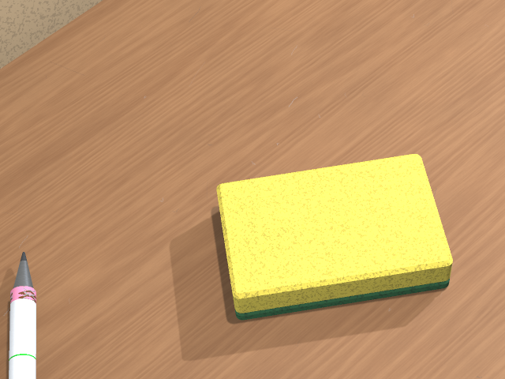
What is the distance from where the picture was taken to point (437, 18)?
63.8 cm

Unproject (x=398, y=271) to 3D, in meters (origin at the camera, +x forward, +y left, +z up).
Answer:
(0.507, -0.071, -0.040)

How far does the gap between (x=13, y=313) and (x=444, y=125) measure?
0.844 feet

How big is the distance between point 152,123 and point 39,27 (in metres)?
0.103

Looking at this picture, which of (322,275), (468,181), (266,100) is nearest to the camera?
(322,275)

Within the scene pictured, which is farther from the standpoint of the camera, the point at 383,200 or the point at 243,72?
the point at 243,72

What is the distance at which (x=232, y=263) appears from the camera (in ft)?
1.688

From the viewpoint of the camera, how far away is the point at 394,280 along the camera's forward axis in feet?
1.679

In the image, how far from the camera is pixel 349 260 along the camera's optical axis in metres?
0.511

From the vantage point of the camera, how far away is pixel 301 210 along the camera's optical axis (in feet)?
1.741

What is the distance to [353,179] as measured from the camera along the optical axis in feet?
1.771

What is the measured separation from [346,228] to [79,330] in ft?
0.473

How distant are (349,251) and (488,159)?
0.110 meters

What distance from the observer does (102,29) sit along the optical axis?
25.65 inches

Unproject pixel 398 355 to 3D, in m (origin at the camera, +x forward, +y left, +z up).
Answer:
(0.505, -0.071, -0.081)

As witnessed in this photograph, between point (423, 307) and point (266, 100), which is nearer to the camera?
point (423, 307)

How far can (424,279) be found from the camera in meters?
0.515

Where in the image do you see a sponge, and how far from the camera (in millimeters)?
(332, 237), 520 millimeters
